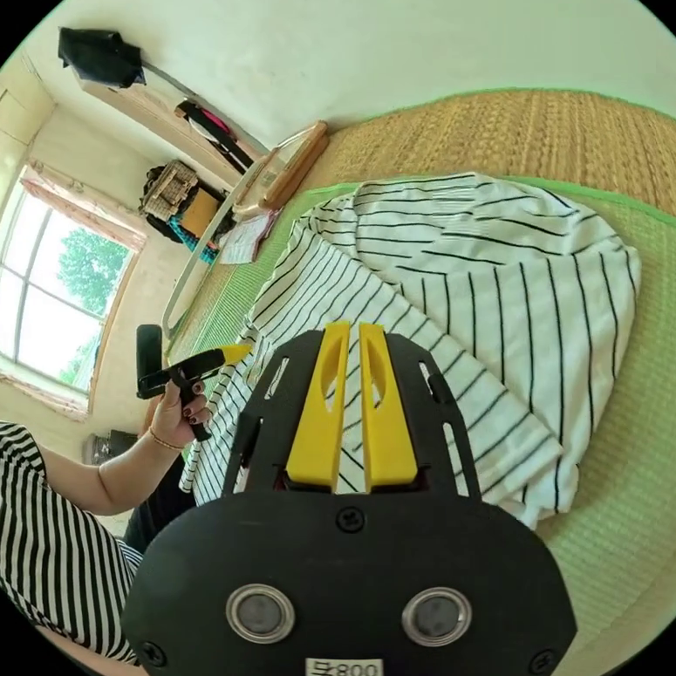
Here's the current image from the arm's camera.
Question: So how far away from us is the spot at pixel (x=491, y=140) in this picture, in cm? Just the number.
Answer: 28.1

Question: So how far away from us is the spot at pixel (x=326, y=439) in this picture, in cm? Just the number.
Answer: 6.9

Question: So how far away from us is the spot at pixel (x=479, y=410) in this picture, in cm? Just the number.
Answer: 20.7

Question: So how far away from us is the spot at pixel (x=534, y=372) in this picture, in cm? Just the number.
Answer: 18.1

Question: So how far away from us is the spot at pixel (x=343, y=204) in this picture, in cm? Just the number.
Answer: 47.2

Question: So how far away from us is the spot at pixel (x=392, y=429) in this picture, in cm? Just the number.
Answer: 7.1

